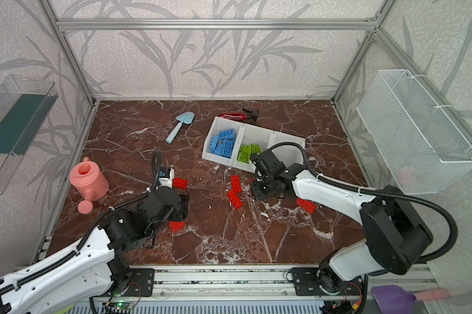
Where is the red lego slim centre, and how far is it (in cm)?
(234, 198), 89.4 cm
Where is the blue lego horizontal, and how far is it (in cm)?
(230, 133), 104.4 cm
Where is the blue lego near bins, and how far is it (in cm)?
(226, 143), 101.6 cm
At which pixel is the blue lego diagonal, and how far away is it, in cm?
(214, 139), 104.5 cm
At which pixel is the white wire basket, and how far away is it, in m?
(407, 147), 0.815 m
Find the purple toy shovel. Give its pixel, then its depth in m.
(394, 301), 0.715 m
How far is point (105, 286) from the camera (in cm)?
61.4
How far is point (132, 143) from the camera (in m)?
1.07
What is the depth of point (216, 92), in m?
1.25
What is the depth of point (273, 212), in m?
0.89
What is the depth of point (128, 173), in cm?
98.5
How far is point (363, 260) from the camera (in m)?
0.54
